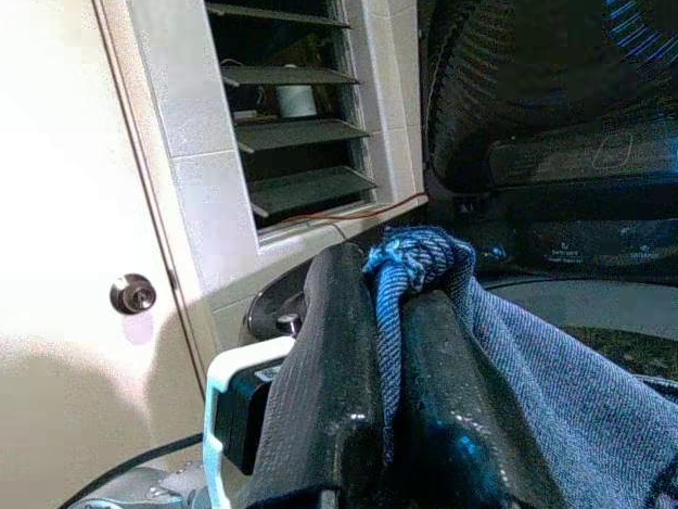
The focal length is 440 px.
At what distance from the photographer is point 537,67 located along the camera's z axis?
20.53 inches

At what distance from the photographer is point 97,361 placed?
0.670 m

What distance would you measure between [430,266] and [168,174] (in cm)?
70.2

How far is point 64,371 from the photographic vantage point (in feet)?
2.115

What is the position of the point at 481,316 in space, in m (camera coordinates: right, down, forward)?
(0.031, 0.013, 0.095)

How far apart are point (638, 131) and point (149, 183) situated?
0.666 meters

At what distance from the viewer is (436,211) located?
68.9 cm

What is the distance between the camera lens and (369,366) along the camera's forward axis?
6.0cm

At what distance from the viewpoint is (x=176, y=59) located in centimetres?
69.8

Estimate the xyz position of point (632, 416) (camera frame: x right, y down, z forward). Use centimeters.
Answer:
(6.5, 3.6, 9.7)

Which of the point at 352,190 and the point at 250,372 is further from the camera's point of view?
the point at 352,190

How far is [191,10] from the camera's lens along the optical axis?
2.316ft

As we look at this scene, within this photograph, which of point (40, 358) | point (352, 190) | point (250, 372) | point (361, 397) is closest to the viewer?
point (361, 397)

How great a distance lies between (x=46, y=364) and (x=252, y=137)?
1.644 feet

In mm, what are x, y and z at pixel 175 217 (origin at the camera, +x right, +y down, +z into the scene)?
(-266, -60, 718)

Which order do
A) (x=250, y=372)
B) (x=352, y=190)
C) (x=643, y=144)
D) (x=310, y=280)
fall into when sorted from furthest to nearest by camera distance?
1. (x=352, y=190)
2. (x=643, y=144)
3. (x=250, y=372)
4. (x=310, y=280)

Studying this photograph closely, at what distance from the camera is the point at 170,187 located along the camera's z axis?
710 mm

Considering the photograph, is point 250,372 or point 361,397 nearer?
point 361,397

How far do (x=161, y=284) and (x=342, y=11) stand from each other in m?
0.672

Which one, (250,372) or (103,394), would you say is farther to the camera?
(103,394)

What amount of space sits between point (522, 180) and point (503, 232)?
8.1 cm

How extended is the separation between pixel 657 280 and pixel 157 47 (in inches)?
30.34

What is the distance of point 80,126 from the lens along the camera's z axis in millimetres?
637
